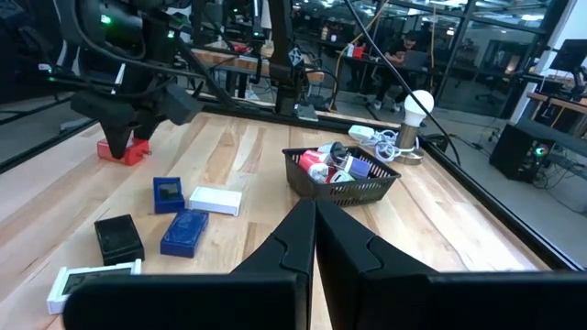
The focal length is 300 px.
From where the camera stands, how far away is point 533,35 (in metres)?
3.802

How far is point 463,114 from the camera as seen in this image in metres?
4.293

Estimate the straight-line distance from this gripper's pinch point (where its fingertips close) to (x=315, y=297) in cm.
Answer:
21.2

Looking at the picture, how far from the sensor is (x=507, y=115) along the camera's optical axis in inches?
163.58

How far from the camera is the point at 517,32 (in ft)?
12.585

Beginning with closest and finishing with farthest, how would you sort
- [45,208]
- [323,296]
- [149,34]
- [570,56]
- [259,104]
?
[323,296], [45,208], [149,34], [259,104], [570,56]

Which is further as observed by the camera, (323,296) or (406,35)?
(406,35)

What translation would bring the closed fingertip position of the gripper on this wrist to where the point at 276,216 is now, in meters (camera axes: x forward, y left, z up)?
(0.290, 0.032, -0.051)

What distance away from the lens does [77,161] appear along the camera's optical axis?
0.432 meters

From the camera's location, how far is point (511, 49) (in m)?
3.908

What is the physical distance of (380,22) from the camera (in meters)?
3.999

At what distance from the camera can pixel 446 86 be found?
4.212m

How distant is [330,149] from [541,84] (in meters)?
4.046

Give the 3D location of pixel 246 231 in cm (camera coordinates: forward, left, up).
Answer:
(36.1, 5.6, -8.0)

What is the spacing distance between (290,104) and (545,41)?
15.276 feet

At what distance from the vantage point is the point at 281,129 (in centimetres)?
72.4

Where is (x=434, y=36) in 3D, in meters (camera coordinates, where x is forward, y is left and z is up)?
(3.965, -1.898, 1.723)

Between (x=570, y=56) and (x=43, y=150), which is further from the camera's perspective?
(x=570, y=56)

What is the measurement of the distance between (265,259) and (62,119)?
3.242 meters

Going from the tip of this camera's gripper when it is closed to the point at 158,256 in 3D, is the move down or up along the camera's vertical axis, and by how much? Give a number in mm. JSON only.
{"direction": "down", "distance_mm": 74}

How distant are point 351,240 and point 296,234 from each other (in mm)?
14

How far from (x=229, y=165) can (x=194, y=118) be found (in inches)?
9.52

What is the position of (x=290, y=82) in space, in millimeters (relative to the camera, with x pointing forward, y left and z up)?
(699, 5, 194)

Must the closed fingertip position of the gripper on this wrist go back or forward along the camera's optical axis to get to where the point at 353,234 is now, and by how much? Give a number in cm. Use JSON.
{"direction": "back", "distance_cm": 3.4}

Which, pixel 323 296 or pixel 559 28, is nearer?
pixel 323 296

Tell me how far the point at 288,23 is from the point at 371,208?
41.7cm

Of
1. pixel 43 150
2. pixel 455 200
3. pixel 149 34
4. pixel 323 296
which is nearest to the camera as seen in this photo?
pixel 323 296
